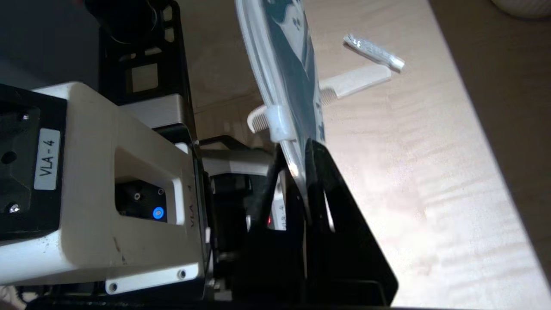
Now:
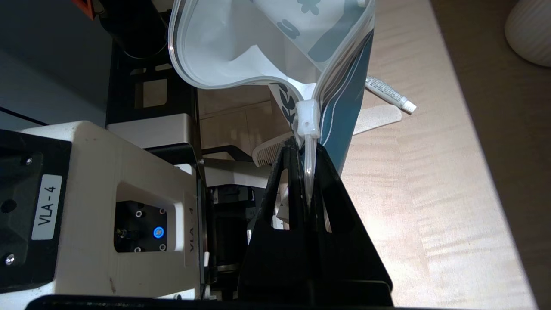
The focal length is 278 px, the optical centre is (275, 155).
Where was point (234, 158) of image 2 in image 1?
[228, 147]
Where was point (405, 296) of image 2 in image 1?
[404, 244]
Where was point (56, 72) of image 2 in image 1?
[42, 70]
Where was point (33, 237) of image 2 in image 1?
[36, 186]
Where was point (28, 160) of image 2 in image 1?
[25, 117]
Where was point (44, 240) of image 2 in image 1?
[46, 190]
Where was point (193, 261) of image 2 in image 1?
[194, 236]
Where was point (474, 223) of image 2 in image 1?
[467, 169]
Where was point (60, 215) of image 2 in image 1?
[60, 169]
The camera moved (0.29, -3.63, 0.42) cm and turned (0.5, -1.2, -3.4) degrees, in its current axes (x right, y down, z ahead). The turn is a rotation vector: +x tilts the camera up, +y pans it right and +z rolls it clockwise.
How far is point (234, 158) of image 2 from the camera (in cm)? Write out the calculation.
Same point in image 1: (228, 147)
Lens distortion: small
Corrected for the turn = (228, 147) rotated by (-0.5, 1.2, 3.4) degrees = (234, 147)
Shift in y = 147 - 158 = -11 px
Pixels from centre = 147 - 155 = -8 px
Depth = (focal length × move down - pixels from centre × move ahead) / shift = (278 × (-3.63) - (-8) × 0.42) / (-11) = (-1009.14 - (-3.36)) / (-11) = -1005.78 / (-11) = 91.4 cm
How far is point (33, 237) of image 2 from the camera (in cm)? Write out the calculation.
Same point in image 1: (36, 186)
Lens distortion: small
Corrected for the turn = (36, 186) rotated by (-0.5, 1.2, 3.4) degrees = (44, 174)
Shift in y = 174 - 237 = -63 px
Pixels from centre = 174 - 155 = 19 px
Depth = (focal length × move down - pixels from centre × move ahead) / shift = (278 × (-3.63) - 19 × 0.42) / (-63) = (-1009.14 - 7.98) / (-63) = -1017.12 / (-63) = 16.1 cm
